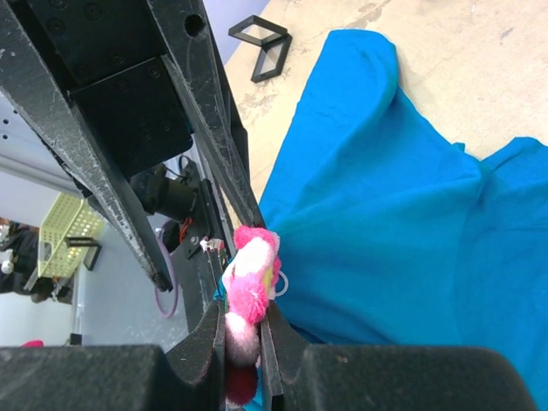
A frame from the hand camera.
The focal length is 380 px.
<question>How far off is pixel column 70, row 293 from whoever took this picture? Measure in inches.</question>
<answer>51.8 in</answer>
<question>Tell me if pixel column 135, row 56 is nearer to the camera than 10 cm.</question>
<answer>No</answer>
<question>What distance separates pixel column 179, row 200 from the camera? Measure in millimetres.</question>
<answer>619 mm</answer>
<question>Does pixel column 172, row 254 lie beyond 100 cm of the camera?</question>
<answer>No</answer>
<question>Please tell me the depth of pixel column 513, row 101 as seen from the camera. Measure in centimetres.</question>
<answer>32.0 cm</answer>
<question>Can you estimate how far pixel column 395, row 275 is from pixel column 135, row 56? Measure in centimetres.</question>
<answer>27.1 cm</answer>
